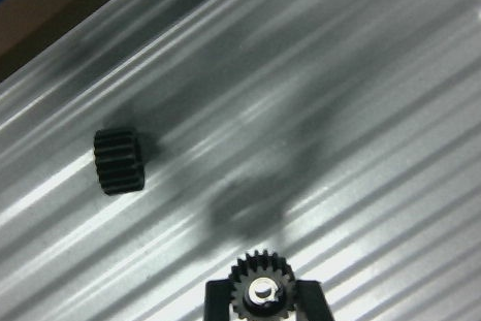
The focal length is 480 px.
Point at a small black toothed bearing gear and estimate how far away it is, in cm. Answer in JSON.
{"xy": [262, 278], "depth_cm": 14.8}
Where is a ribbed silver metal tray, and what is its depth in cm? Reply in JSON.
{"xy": [331, 71], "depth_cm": 16.4}
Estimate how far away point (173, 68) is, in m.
0.16
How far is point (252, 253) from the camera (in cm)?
17.6
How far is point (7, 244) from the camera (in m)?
0.17
